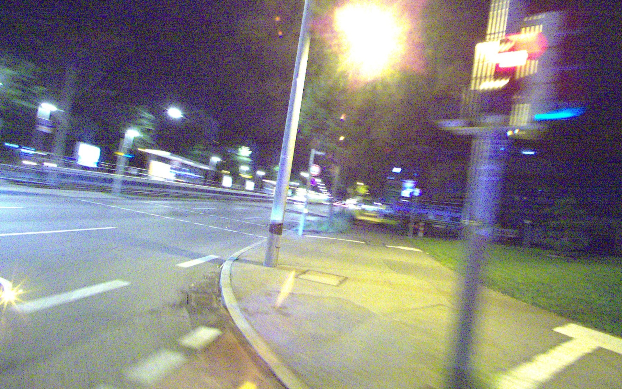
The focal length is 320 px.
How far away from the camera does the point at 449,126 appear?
8.68 feet

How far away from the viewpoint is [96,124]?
38.8 metres

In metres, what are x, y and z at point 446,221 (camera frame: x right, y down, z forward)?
(13.03, 1.74, 31.03)

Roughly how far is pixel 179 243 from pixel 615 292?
33.4 feet

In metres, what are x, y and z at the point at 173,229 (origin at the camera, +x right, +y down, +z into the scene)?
(-4.57, 0.84, 10.52)

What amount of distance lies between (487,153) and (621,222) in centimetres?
5686

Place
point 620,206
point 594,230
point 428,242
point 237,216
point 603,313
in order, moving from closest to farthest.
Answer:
point 603,313 < point 428,242 < point 237,216 < point 620,206 < point 594,230

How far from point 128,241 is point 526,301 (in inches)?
356

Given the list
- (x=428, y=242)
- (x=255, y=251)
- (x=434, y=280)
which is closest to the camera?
(x=434, y=280)

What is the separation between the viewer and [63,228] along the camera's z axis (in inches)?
314

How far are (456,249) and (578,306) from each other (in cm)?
812

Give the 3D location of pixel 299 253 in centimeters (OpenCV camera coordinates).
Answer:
(-36, 139, 918)

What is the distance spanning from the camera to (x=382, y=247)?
13.2 metres

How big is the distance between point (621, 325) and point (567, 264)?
6.10 meters

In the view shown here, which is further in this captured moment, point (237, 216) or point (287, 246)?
point (237, 216)

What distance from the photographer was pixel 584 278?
803cm

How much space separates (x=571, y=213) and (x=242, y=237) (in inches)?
519

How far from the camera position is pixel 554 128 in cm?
273

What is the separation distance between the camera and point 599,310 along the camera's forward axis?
6081 millimetres

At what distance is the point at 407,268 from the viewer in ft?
28.4

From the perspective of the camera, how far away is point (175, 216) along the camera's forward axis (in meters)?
14.0

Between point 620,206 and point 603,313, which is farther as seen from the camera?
point 620,206

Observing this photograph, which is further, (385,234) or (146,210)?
(385,234)
